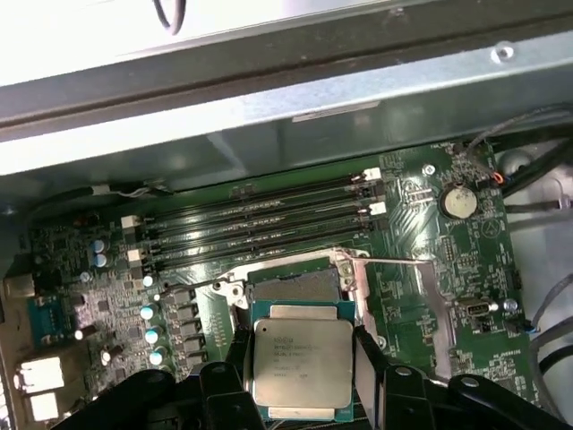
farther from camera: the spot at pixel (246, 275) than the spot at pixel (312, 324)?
yes
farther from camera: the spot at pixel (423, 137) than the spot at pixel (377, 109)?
yes
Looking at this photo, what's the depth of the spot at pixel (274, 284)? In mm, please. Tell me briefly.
Depth: 224 millimetres.
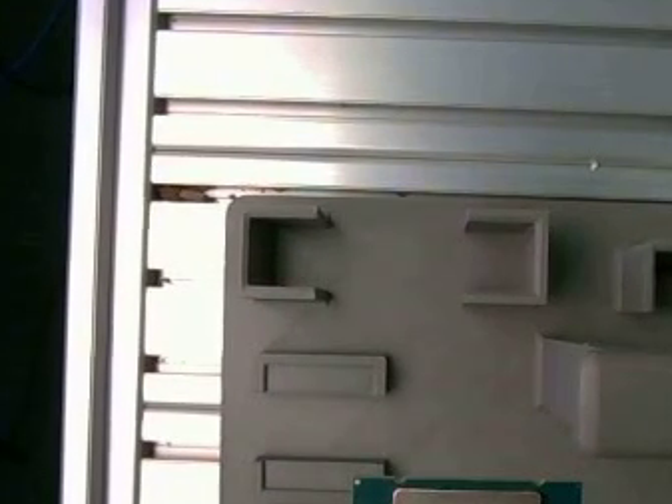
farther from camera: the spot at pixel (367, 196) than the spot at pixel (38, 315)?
no
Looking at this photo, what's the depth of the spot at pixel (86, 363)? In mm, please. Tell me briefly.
Depth: 375 millimetres.
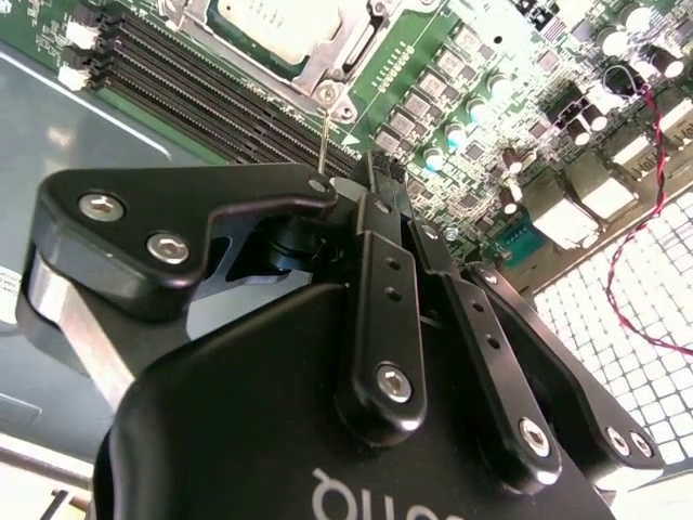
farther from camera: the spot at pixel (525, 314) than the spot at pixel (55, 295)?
yes
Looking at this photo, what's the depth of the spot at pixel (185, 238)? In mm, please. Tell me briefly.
Depth: 78 millimetres.
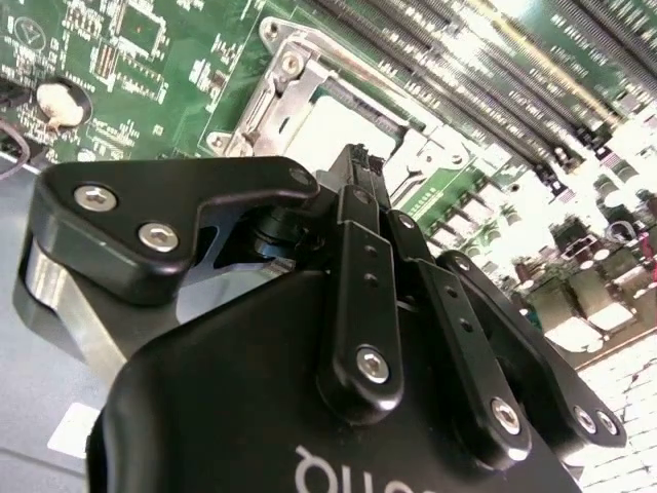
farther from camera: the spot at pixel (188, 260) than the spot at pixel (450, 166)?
no
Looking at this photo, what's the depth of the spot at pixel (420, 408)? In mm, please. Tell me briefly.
Depth: 75 millimetres.
